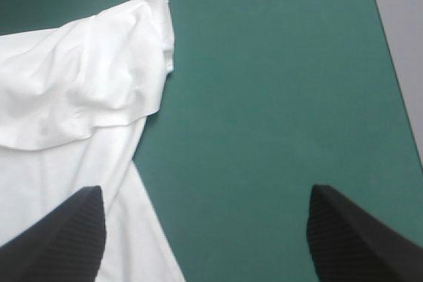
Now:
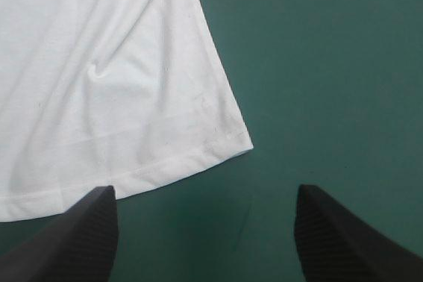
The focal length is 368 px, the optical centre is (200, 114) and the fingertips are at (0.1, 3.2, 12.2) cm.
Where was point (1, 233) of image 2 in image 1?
out of view
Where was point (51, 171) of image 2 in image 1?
out of view
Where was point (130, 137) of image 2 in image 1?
out of view
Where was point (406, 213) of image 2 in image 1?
out of view
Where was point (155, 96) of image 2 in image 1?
out of view
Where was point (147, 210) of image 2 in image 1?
out of view
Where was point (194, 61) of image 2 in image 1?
[152, 261]
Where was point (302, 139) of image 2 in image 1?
out of view
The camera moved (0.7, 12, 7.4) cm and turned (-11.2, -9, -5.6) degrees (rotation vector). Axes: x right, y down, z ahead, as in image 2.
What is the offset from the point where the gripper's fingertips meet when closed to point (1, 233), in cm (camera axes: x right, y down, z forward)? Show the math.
Match in image 1: out of view, so can't triangulate
Estimated depth ≈ 30.4 cm
Right of the camera ≈ -16.2 cm
Down from the camera ≈ 9.7 cm
Offset = (right, down, depth) - fingertips = (-16.2, 9.7, 30.4) - (0.1, 3.2, 12.2) = (-16.3, 6.5, 18.2) cm
Between the fingers? no
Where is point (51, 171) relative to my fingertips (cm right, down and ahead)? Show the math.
Match in image 1: out of view, so can't triangulate
Estimated depth ≈ 31.2 cm
Right of the camera = (x - centre x) * depth / focal length = (51 - 200) * 31.2 / 368 = -12.6 cm
Down from the camera = (y - centre y) * depth / focal length = (171 - 114) * 31.2 / 368 = 4.8 cm
Offset = (right, down, depth) - fingertips = (-12.6, 4.8, 31.2) - (0.1, 3.2, 12.2) = (-12.7, 1.6, 19.0) cm
Between the fingers? no
